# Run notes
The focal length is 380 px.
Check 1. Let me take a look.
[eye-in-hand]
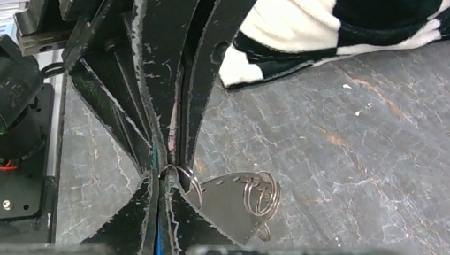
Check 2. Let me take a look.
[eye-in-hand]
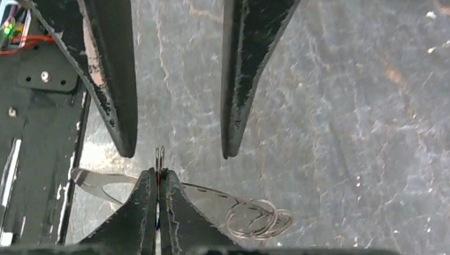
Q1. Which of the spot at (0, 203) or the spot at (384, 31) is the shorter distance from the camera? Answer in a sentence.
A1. Of the two, the spot at (0, 203) and the spot at (384, 31), the one nearest the camera is the spot at (0, 203).

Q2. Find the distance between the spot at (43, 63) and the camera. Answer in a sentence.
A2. In camera coordinates, the spot at (43, 63) has a depth of 40.3 centimetres.

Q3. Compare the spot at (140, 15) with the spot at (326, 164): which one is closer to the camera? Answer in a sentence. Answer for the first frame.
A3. Comparing the spot at (140, 15) and the spot at (326, 164), the smaller distance from the camera belongs to the spot at (140, 15).

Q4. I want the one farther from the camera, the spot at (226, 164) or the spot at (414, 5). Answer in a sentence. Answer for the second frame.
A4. Looking at the spot at (226, 164) and the spot at (414, 5), the one further back is the spot at (414, 5).

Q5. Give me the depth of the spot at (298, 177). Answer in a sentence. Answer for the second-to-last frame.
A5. Looking through the camera, the spot at (298, 177) is about 45.0 centimetres away.

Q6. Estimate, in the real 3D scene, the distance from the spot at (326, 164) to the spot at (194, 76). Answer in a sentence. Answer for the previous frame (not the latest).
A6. A string stretched from the spot at (326, 164) to the spot at (194, 76) would measure 35.3 centimetres.

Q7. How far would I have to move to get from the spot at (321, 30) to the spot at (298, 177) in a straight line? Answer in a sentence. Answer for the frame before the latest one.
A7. The distance from the spot at (321, 30) to the spot at (298, 177) is 19.2 centimetres.

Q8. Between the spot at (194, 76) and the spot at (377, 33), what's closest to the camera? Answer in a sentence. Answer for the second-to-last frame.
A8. Out of the spot at (194, 76) and the spot at (377, 33), closest to the camera is the spot at (194, 76).

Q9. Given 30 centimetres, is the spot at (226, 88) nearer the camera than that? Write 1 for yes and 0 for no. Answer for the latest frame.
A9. 1

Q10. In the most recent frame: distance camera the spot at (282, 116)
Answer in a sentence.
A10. The camera sees the spot at (282, 116) at a depth of 42.8 centimetres.

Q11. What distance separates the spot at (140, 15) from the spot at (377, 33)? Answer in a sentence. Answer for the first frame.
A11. A straight line from the spot at (140, 15) to the spot at (377, 33) would be 48.5 centimetres long.

